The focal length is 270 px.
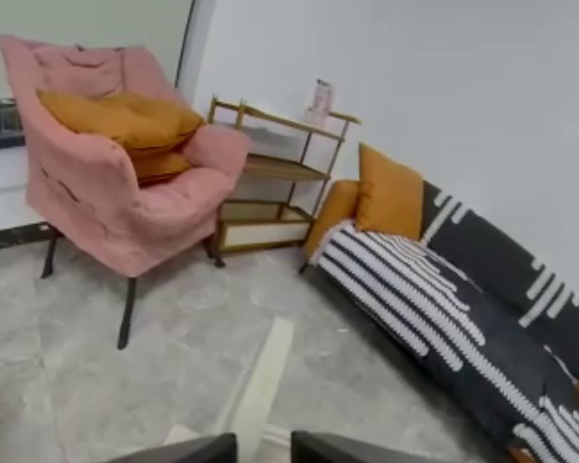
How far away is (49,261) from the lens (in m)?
0.82

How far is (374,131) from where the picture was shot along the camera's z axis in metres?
1.71

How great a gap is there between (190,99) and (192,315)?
0.98 meters

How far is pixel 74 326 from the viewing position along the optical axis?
681 mm

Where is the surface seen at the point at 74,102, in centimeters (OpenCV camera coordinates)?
(-55.2, -38.5, 59.8)

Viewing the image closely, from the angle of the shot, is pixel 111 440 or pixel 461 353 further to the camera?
pixel 461 353

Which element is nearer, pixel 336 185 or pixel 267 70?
pixel 336 185

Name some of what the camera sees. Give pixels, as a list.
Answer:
- upright lid (265, 361)

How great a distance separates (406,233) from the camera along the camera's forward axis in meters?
1.34

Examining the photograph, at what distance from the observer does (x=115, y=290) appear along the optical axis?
2.904ft

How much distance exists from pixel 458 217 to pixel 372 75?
100.7 cm

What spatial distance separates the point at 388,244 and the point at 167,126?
947 millimetres

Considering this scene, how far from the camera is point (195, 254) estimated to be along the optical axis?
4.141 ft

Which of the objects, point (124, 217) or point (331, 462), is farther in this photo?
point (124, 217)

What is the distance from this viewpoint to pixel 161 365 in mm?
687

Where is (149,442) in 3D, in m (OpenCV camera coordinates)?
(-0.349, 0.511, 0.474)

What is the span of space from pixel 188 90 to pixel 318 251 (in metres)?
0.97

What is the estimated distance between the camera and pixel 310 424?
2.248 ft
